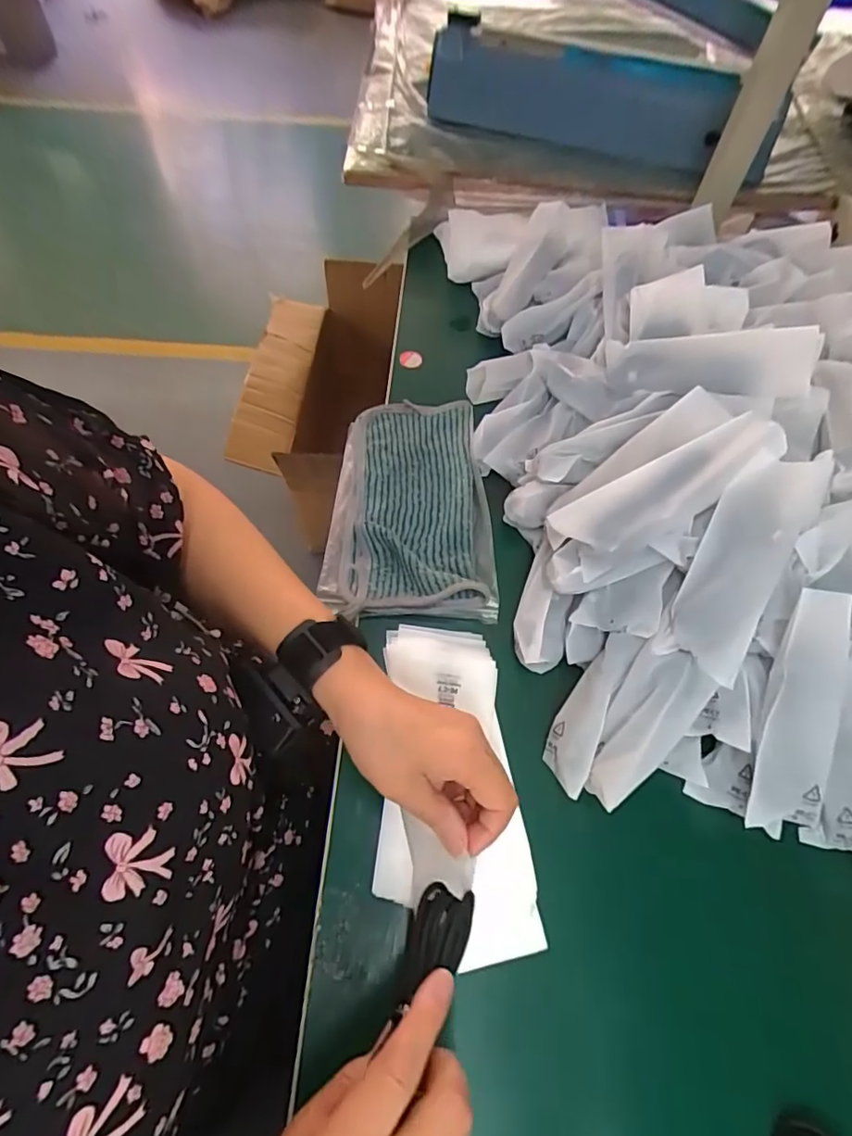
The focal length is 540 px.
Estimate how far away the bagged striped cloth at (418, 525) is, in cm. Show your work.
Endpoints: (404, 402), (404, 614)
Physical size ≈ 18.8 cm
Apparent size = 614 − 402 = 212 px
Depth = focal length × physical size / apparent size = 540 × 18.8 / 212 = 47.9 cm
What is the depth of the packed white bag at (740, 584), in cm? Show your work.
Endpoints: (829, 453), (712, 680)
Physical size ≈ 17.2 cm
Apparent size = √((829 − 712)² + (680 − 453)²) = 255 px
Depth = focal length × physical size / apparent size = 540 × 17.2 / 255 = 36.4 cm
